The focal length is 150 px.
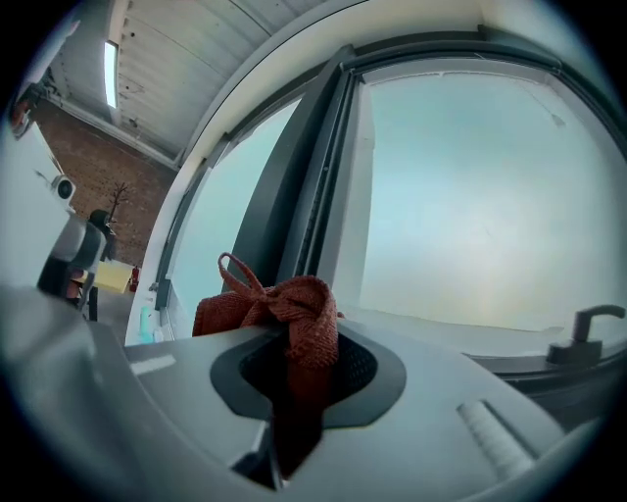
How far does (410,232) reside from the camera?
191 millimetres

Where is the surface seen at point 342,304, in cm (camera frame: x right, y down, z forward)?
(4.6, 9.1, 21.6)

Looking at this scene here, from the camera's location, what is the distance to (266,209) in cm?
19.9

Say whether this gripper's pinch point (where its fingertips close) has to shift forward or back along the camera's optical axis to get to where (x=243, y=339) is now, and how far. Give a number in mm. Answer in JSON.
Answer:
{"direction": "back", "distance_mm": 40}

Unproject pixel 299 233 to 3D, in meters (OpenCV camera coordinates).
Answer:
(-0.017, -0.015, 0.189)

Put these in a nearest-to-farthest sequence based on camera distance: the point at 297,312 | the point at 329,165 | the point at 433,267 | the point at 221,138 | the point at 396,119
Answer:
the point at 297,312
the point at 433,267
the point at 329,165
the point at 396,119
the point at 221,138

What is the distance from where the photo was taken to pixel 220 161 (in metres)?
1.258

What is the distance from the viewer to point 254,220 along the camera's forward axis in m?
0.209

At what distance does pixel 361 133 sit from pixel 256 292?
396 mm

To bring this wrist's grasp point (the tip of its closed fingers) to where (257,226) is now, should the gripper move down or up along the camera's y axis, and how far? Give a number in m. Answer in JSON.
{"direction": "up", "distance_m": 0.079}

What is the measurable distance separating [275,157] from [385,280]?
273 mm

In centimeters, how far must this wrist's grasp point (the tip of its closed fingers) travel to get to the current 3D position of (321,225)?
13.4

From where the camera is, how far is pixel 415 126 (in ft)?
0.745

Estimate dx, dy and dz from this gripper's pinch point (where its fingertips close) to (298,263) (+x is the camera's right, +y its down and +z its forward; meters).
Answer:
(-0.011, -0.031, 0.072)

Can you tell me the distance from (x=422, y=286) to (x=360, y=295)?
8.7 cm

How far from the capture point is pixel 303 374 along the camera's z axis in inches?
2.61

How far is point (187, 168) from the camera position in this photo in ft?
6.363

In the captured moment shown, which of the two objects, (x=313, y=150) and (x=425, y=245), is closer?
(x=425, y=245)

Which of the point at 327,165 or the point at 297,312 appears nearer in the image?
the point at 297,312

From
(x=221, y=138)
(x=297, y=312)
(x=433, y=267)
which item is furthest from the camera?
(x=221, y=138)

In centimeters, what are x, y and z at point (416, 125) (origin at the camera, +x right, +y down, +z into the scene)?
(22.3, -25.6, 22.6)

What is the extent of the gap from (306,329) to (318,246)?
138 mm

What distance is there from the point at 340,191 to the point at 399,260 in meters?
0.143

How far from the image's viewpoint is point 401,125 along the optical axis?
247 mm

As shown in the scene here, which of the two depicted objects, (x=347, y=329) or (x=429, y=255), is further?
(x=429, y=255)

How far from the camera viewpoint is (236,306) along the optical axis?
0.092 m

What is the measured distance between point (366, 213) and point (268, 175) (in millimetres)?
178
